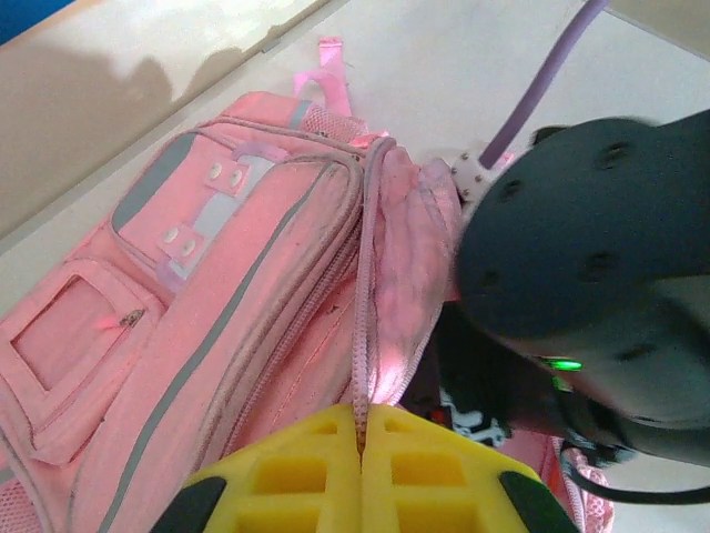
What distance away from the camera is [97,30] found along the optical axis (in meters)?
0.403

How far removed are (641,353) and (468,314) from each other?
3.6 cm

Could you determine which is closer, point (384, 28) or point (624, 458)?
point (624, 458)

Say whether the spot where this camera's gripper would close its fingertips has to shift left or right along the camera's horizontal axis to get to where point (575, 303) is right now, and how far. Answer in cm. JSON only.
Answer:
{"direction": "right", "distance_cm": 4.1}

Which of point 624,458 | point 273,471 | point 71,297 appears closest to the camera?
point 273,471

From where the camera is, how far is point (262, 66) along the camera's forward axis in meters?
0.510

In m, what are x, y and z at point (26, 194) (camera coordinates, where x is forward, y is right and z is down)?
(0.452, -0.345, -0.074)

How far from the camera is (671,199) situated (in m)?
0.077

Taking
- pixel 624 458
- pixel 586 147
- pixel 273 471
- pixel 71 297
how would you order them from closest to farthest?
pixel 273 471 < pixel 586 147 < pixel 624 458 < pixel 71 297

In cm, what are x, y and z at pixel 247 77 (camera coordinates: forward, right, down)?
(50.5, -12.5, -21.9)

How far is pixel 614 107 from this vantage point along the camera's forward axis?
0.426m

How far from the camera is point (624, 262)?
0.259 ft

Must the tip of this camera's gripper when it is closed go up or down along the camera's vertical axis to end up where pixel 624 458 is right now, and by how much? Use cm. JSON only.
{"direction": "down", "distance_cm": 3.2}

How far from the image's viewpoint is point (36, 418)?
1.037 feet

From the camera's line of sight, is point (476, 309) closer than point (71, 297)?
Yes

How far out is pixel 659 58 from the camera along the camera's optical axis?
17.54 inches

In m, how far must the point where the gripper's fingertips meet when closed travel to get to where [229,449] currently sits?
0.089

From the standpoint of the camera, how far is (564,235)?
92mm

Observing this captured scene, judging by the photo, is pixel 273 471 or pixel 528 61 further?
pixel 528 61

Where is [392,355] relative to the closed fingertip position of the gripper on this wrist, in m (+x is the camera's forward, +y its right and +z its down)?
(0.011, 0.007, -0.013)

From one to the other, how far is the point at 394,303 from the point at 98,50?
45.1cm

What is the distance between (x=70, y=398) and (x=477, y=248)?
1.102 ft

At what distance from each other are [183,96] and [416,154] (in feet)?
0.939

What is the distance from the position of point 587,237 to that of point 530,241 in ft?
0.044

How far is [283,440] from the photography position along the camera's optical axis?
0.075 meters

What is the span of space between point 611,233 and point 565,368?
0.098ft

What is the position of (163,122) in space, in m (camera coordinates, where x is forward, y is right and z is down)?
(0.492, -0.218, -0.162)
